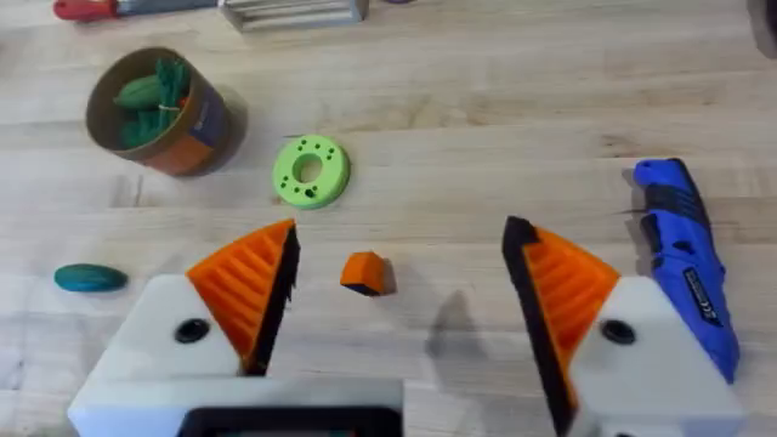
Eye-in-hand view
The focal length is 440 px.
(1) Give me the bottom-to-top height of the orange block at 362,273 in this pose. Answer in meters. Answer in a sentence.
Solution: Its top is 0.088 m up.
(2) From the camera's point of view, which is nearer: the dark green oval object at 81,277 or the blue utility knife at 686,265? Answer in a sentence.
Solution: The blue utility knife is the nearer one.
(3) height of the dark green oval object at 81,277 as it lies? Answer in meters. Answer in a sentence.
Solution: It stands 0.031 m high.
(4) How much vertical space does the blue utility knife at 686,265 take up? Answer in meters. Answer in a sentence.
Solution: I'd say 0.044 m.
